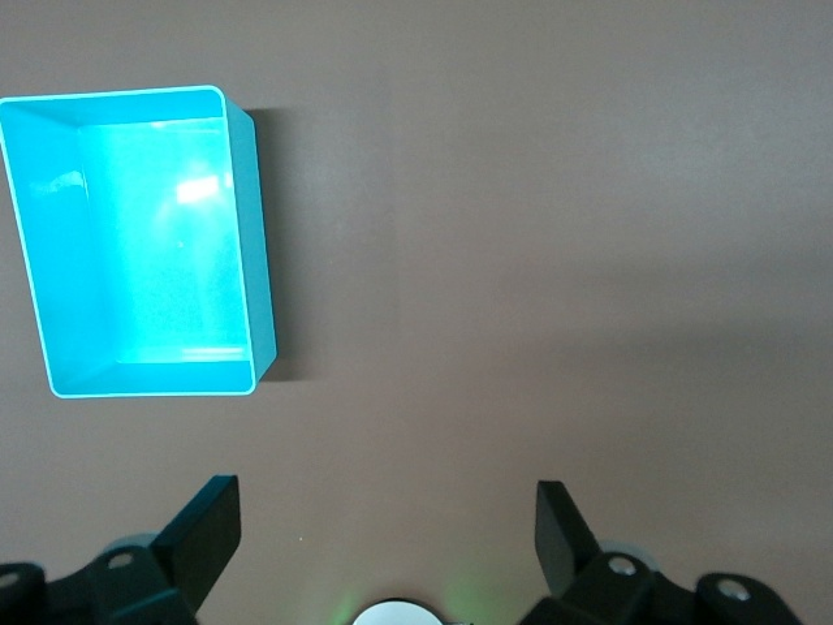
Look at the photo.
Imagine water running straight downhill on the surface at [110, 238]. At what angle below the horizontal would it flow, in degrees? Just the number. 4
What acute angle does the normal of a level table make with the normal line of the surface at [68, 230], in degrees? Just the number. 87
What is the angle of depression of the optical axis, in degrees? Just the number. 78
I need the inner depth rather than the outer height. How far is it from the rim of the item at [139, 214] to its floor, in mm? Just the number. 107
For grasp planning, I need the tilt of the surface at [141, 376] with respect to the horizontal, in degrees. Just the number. 85
